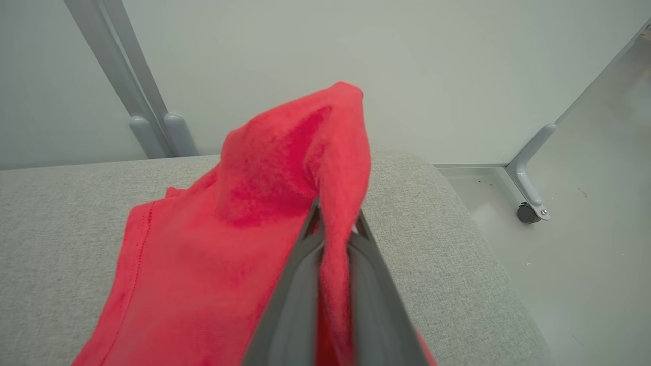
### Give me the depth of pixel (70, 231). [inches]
~8.3 in

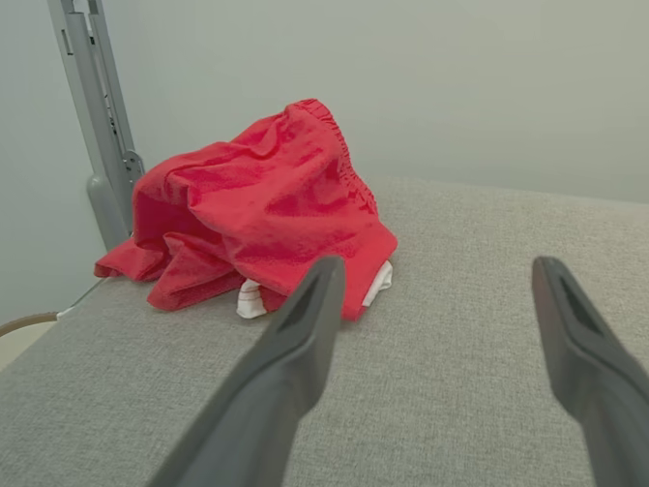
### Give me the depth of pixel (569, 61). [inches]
~25.2 in

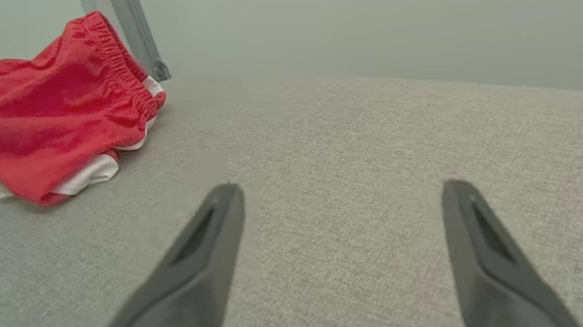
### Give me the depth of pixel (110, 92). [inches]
~17.2 in

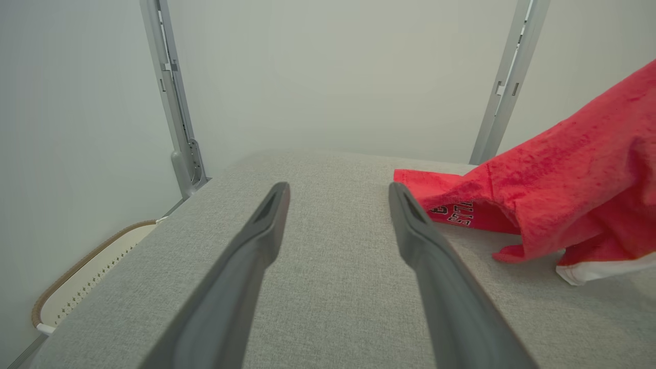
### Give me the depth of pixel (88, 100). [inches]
~19.4 in

